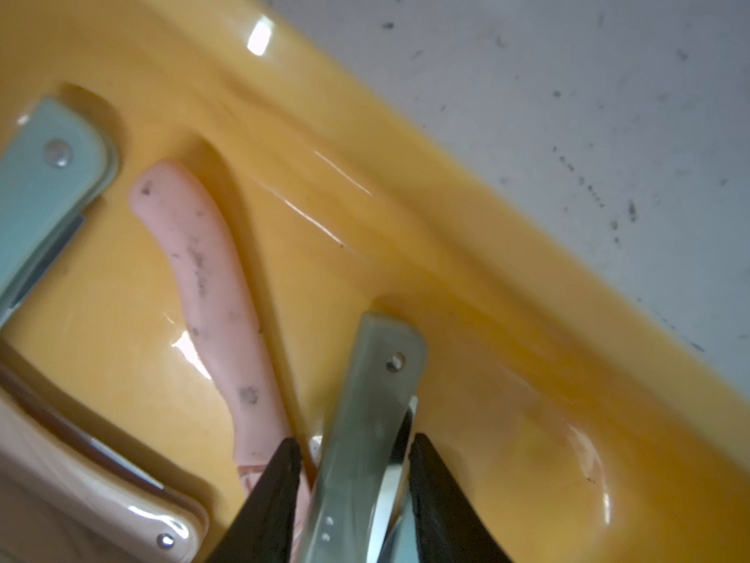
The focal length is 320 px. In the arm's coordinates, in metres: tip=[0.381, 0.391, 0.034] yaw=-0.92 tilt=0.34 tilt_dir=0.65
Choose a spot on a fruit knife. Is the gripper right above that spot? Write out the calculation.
Fruit knife: pixel (369, 414)
Spot straight below the gripper: (352, 457)
Offset right in the picture ≈ 0.005 m
Offset up in the picture ≈ 0.016 m
Picture right, in the arm's axes = (cos(yaw), sin(yaw)) = (cos(-0.92), sin(-0.92)) = (0.606, -0.796)
Picture up, in the arm's axes = (-sin(yaw), cos(yaw)) = (0.796, 0.606)
Move = offset right × picture right + offset up × picture up = 0.005 × (0.606, -0.796) + 0.016 × (0.796, 0.606) = (0.016, 0.006) m
New position = tip + move = (0.381, 0.391) + (0.016, 0.006) = (0.397, 0.397) m
Distance to move = √(0.016² + 0.006²) = 0.017 m
Lined up (within 0.02 m)? 0.017 < 0.02, so yes
